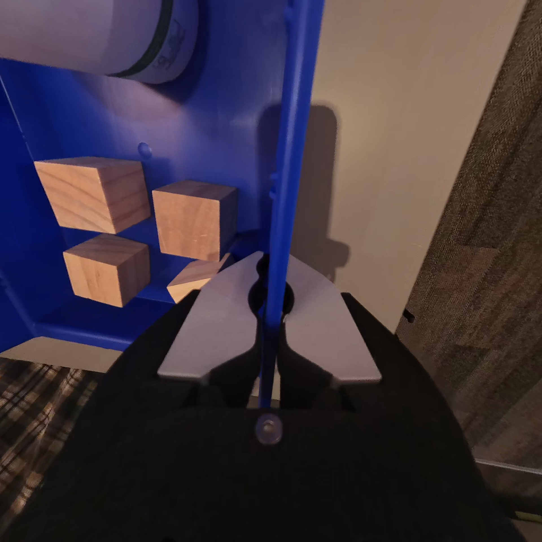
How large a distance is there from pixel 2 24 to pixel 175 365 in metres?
0.098

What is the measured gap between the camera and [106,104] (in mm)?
139

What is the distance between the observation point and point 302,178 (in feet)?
0.487

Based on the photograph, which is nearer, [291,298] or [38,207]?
[291,298]

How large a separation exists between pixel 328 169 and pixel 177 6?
101 mm

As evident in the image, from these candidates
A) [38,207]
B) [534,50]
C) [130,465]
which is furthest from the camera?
[534,50]

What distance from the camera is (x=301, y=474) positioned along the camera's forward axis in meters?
0.043

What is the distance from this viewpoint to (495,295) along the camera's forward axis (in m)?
0.945

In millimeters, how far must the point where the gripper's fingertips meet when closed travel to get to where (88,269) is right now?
128

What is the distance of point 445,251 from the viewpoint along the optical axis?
89.0 centimetres

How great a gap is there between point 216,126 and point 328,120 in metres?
0.066

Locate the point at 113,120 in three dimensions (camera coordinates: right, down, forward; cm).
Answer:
(-9.9, -9.4, 14.3)

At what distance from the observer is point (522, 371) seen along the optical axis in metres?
1.118

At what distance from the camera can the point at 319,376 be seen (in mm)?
65

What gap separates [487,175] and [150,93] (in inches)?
39.94

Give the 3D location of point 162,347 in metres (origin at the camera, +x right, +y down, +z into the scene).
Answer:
(-0.034, 0.024, 0.071)

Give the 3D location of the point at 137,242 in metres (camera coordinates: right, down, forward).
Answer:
(-0.108, -0.023, 0.183)

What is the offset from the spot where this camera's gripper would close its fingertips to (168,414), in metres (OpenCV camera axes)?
(-0.024, 0.043, -0.091)

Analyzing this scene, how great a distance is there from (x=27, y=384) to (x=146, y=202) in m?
0.489

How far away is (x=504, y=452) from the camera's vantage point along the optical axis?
145.8 cm

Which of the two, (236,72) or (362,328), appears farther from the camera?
(236,72)

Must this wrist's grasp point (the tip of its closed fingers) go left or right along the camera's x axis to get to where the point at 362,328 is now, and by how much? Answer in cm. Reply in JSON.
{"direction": "right", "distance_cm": 3.2}

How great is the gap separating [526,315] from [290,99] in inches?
56.40

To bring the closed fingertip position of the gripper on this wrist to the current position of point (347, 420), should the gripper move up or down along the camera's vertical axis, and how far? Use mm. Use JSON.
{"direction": "down", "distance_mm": 43}

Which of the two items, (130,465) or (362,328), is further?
(362,328)

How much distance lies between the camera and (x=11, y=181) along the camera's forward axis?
153mm

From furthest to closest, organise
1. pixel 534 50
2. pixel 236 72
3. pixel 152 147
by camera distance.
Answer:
1. pixel 534 50
2. pixel 152 147
3. pixel 236 72
